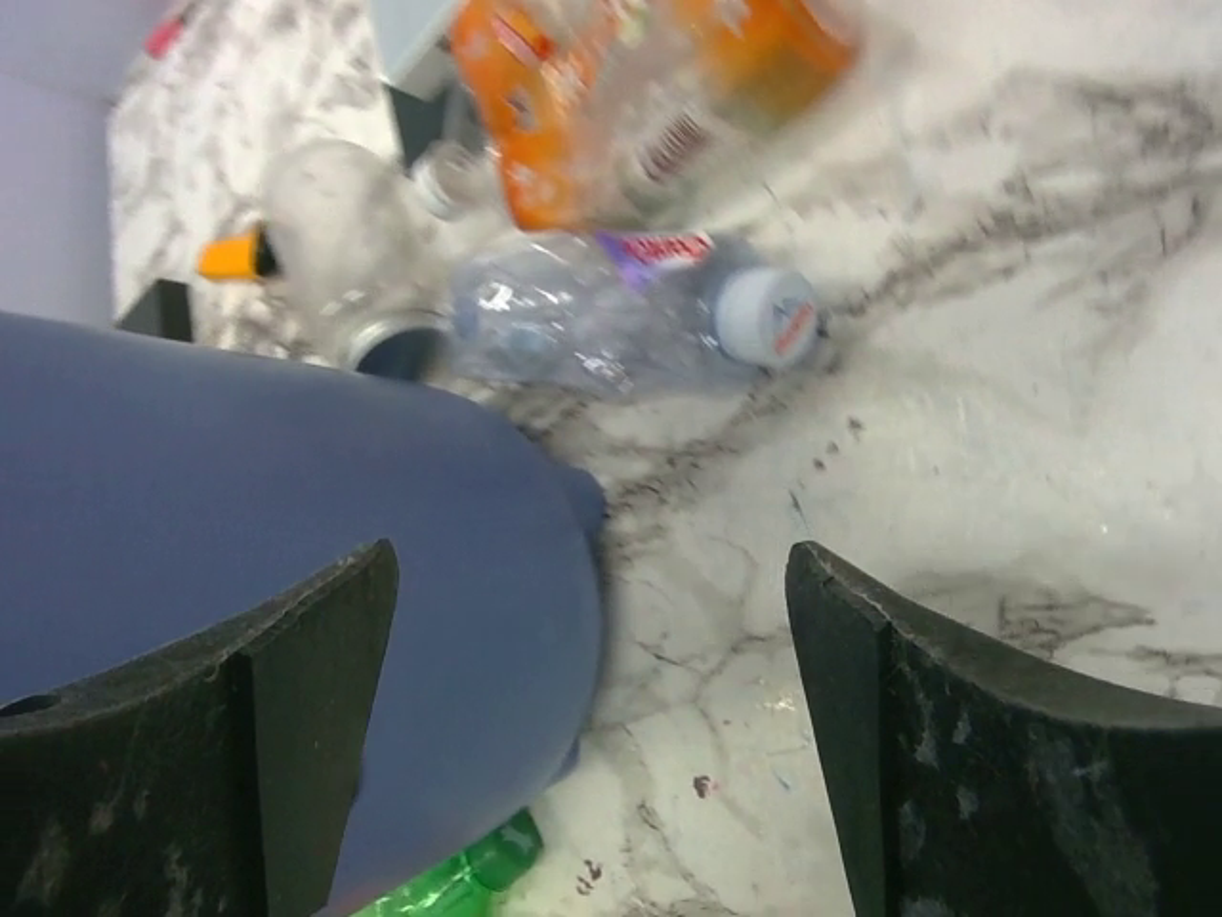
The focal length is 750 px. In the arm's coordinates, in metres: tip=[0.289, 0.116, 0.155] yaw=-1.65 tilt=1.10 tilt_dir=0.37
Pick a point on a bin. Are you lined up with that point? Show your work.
Bin: pixel (231, 497)
Spot straight below the gripper: (868, 537)
Gap right in the picture ≈ -0.098 m
Gap up in the picture ≈ 0.014 m
Picture right, in the arm's axes = (cos(yaw), sin(yaw)) = (cos(-1.65), sin(-1.65)) = (-0.079, -0.997)
Picture up, in the arm's axes = (-sin(yaw), cos(yaw)) = (0.997, -0.079)
Move = gap right · picture right + gap up · picture up = -0.098 · (-0.079, -0.997) + 0.014 · (0.997, -0.079) = (0.022, 0.097) m
New position = tip + move = (0.289, 0.116) + (0.022, 0.097) = (0.311, 0.213) m
Length of the move = √(0.022² + 0.097²) = 0.099 m
Lined up (within 0.02 m)? 0.099 ≥ 0.02, so no
